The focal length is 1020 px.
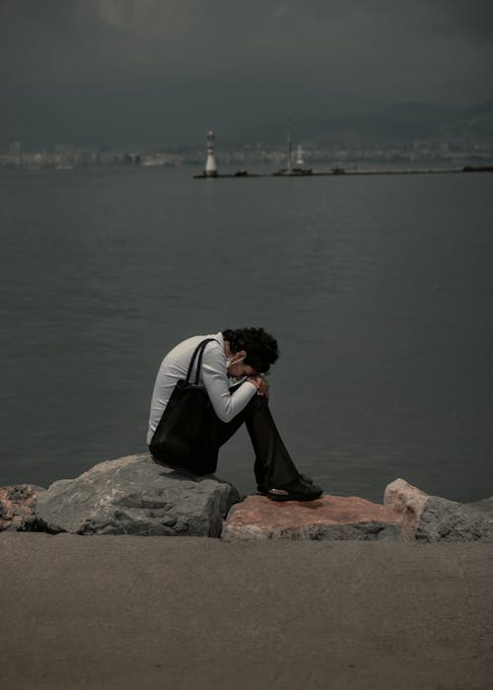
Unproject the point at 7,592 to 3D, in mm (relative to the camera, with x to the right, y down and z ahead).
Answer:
(-771, 800, 3279)

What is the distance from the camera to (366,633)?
298cm

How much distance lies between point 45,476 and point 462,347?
24.1 feet

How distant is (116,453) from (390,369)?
14.2 ft

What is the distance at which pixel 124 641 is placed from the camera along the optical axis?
2941 mm

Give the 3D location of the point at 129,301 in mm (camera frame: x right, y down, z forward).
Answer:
(-2079, -781, 18094)

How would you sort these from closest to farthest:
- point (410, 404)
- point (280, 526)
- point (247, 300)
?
point (280, 526) < point (410, 404) < point (247, 300)

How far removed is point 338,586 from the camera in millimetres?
3324

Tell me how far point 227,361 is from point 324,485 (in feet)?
9.16

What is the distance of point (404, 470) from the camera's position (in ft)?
24.2

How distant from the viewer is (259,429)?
4254 millimetres

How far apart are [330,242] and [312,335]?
794 inches

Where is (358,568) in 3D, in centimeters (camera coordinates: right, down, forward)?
(38, 76, 347)

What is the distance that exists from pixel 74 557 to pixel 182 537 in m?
0.43

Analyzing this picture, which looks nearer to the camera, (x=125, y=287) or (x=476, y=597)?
(x=476, y=597)

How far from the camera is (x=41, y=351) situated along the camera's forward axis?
40.9 feet

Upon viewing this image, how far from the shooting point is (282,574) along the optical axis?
3443 millimetres

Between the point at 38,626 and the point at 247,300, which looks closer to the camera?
the point at 38,626

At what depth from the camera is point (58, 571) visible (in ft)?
11.4

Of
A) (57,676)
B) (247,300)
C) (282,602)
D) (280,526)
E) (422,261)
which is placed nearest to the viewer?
(57,676)

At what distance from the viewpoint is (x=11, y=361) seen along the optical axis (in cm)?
1186

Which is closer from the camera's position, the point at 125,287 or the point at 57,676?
the point at 57,676

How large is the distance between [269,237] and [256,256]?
8473 millimetres
